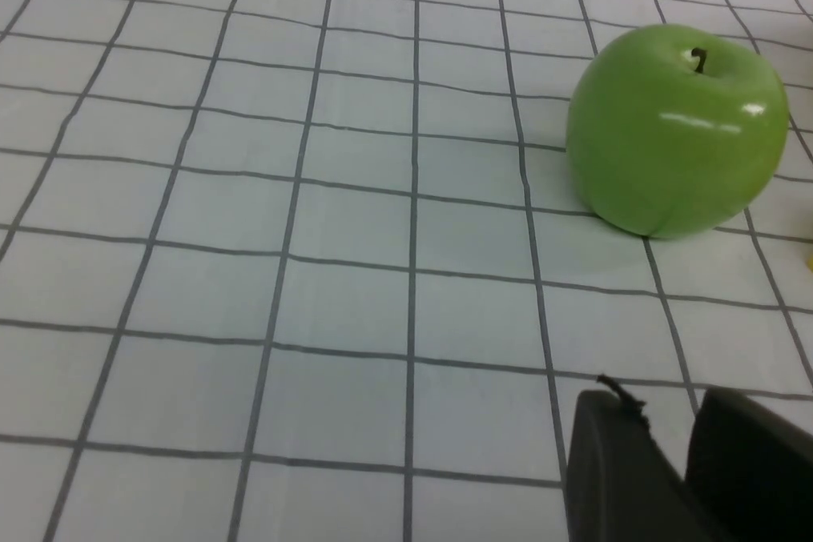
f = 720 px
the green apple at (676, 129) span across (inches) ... 3.0
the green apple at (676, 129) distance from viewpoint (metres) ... 0.251
